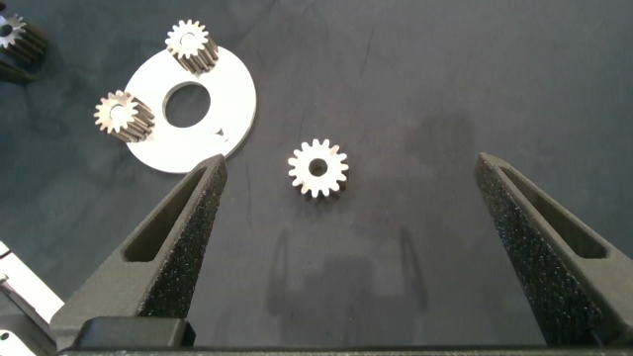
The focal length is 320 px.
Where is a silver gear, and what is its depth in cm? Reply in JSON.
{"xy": [192, 47], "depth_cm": 29.8}
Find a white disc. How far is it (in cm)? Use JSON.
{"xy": [174, 148], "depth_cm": 30.9}
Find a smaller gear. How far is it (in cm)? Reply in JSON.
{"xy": [319, 171], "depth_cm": 27.9}
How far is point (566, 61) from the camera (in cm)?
30.3
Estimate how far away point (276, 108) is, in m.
0.316
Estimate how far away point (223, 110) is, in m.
0.314
